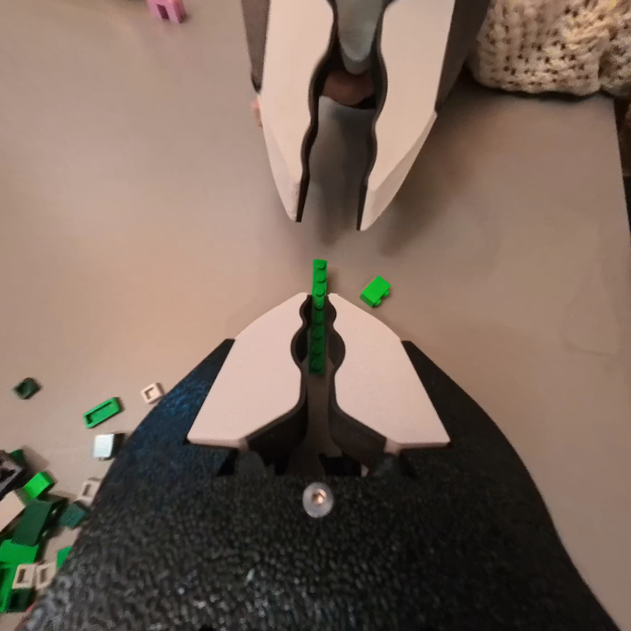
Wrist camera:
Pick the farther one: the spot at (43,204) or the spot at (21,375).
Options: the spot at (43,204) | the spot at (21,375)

the spot at (43,204)

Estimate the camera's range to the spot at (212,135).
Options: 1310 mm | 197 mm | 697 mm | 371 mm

197 mm

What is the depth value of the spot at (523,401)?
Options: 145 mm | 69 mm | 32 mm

145 mm

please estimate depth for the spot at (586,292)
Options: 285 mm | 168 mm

168 mm

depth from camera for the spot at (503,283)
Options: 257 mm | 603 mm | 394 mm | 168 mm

168 mm

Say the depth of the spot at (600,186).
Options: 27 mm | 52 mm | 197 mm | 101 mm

197 mm

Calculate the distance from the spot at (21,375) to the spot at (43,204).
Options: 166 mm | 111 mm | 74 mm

111 mm

